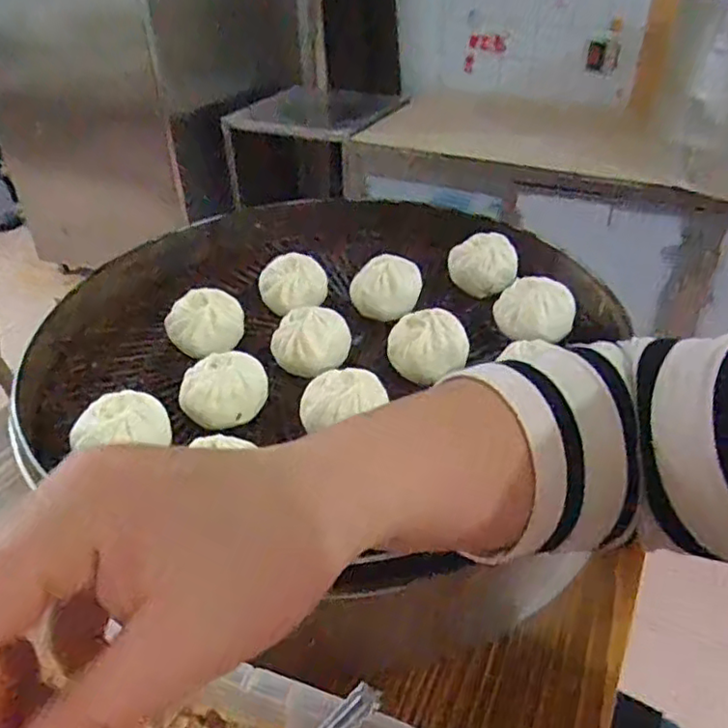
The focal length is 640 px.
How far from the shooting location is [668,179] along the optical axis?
163.4 cm

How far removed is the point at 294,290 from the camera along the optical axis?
24.07 inches

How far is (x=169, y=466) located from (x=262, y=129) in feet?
6.301

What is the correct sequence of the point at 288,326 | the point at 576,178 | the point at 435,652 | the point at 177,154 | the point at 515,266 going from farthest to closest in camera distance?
the point at 177,154 > the point at 576,178 > the point at 515,266 > the point at 288,326 > the point at 435,652

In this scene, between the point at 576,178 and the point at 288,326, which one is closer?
the point at 288,326

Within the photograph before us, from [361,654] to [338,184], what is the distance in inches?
71.68

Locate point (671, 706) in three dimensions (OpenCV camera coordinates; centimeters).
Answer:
(36.1, 40.2, 74.9)

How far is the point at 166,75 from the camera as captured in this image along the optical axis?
6.068 feet

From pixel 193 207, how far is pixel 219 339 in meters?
1.782

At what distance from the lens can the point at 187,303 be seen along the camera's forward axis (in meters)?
0.569

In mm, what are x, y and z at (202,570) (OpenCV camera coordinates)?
(-40, 51, 157)

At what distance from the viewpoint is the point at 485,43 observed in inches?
72.68

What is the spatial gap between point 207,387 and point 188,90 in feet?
5.401

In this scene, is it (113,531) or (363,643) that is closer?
(113,531)

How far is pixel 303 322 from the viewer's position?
535mm

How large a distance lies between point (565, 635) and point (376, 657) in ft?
0.410

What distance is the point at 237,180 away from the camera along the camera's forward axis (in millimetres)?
2130

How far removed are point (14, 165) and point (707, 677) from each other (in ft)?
8.241

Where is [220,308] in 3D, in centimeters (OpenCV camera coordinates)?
(-12.8, -5.0, 56.9)

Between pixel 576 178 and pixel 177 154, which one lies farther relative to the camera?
pixel 177 154

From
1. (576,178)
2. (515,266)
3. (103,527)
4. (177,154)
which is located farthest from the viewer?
(177,154)

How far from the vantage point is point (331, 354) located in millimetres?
532

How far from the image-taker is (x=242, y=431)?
496 millimetres
